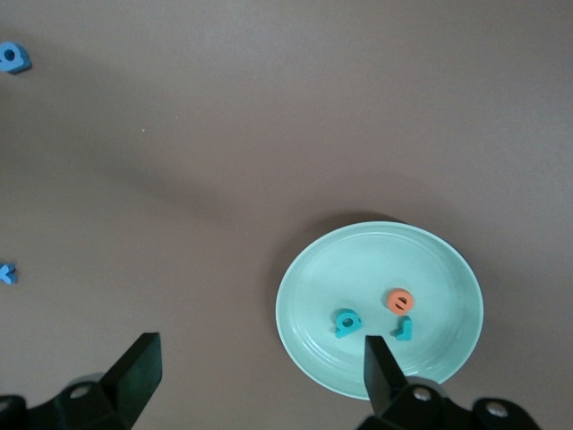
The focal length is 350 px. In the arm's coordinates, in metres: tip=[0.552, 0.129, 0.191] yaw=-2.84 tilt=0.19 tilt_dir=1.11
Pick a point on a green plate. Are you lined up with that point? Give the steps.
Green plate: pixel (358, 269)
Going straight down, the gripper lands at: (301, 227)
Error right in the picture ≈ 0.057 m
Error up in the picture ≈ -0.041 m
Picture right, in the arm's axes = (cos(yaw), sin(yaw)) = (cos(-2.84), sin(-2.84)) = (-0.955, -0.297)
Picture up, in the arm's axes = (-sin(yaw), cos(yaw)) = (0.297, -0.955)
Move = error right × picture right + error up × picture up = 0.057 × (-0.955, -0.297) + (-0.041) × (0.297, -0.955) = (-0.067, 0.022) m
Target = tip + move = (0.552, 0.129) + (-0.067, 0.022) = (0.485, 0.151) m
Length of the move = √((-0.067)² + 0.022²) = 0.071 m
Lined up (within 0.02 m)? 0.071 ≥ 0.02, so no
